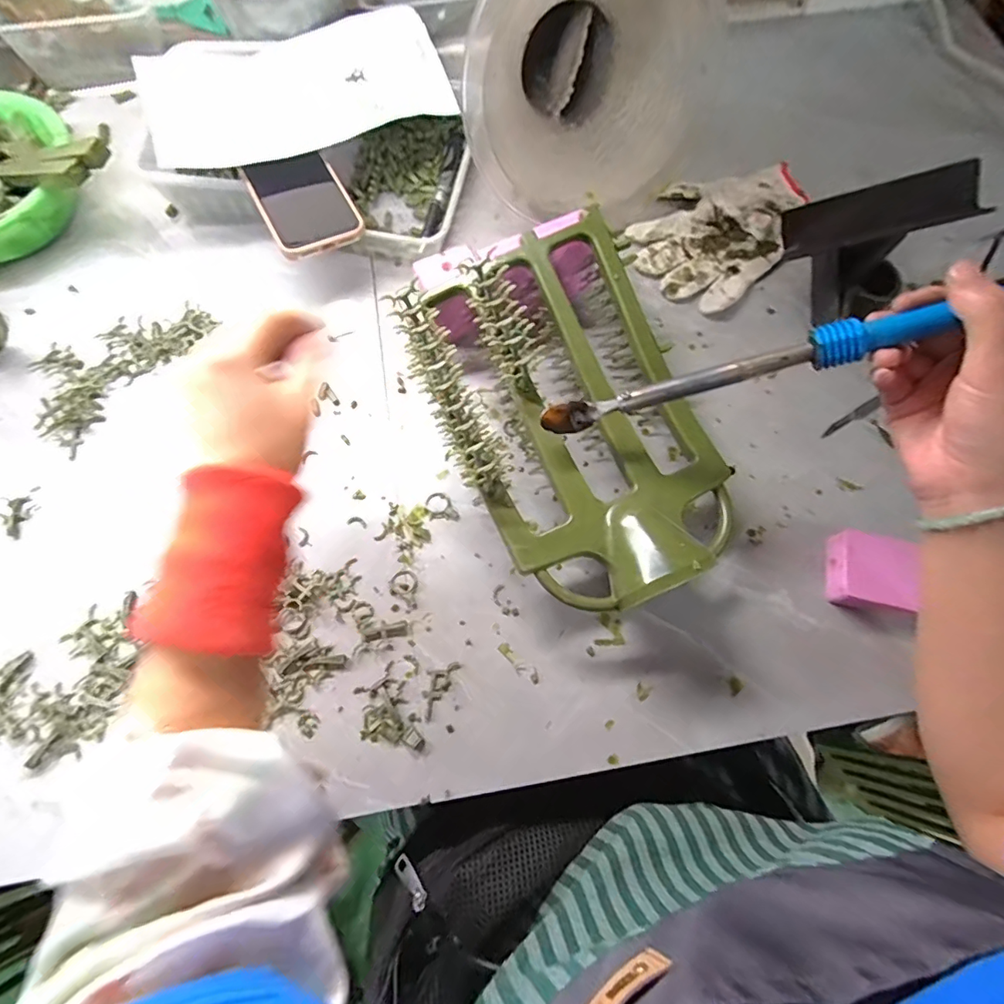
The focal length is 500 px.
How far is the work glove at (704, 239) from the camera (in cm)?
52.0
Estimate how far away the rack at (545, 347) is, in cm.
37.9
